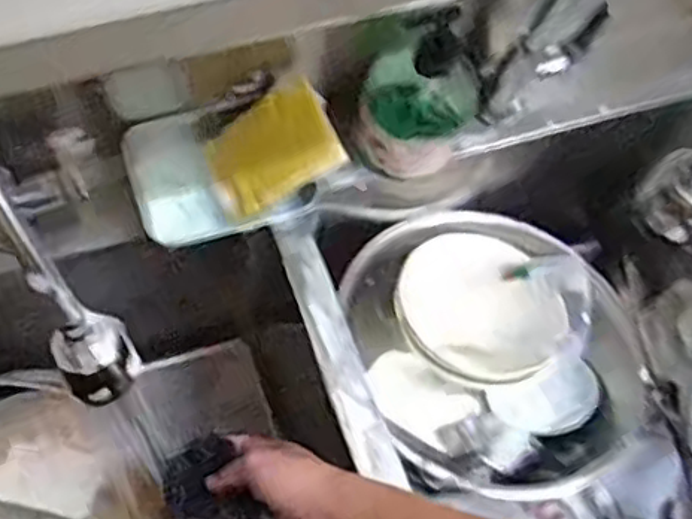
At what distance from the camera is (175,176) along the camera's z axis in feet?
2.14

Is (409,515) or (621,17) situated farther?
(621,17)

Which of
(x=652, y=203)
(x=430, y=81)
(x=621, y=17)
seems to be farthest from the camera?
(x=621, y=17)

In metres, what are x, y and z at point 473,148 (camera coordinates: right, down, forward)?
(0.108, -0.096, 0.742)

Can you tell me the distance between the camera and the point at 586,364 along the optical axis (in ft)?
2.61

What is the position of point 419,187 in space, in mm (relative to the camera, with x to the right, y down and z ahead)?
(74, -75, 882)

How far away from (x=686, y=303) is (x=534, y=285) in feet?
0.64

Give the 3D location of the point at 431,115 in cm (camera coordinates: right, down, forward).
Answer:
(6.4, -11.0, 65.3)

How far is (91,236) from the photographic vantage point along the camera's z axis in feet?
2.21

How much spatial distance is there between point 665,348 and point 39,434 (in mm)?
619

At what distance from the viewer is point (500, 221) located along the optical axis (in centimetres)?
80.1

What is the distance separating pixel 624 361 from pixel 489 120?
0.819 ft

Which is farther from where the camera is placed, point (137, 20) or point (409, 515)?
point (137, 20)

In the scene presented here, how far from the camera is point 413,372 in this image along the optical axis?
32.12 inches

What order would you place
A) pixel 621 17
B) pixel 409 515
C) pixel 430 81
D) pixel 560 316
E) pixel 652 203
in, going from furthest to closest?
pixel 621 17 → pixel 560 316 → pixel 430 81 → pixel 652 203 → pixel 409 515

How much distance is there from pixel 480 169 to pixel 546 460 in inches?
11.48

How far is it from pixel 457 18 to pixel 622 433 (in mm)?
425

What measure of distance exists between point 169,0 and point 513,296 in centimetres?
42.8

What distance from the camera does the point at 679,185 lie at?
19.99 inches

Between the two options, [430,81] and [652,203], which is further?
[430,81]

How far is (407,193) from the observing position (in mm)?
880

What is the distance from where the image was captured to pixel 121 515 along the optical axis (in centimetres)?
69.0

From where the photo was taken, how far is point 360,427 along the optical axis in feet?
1.97
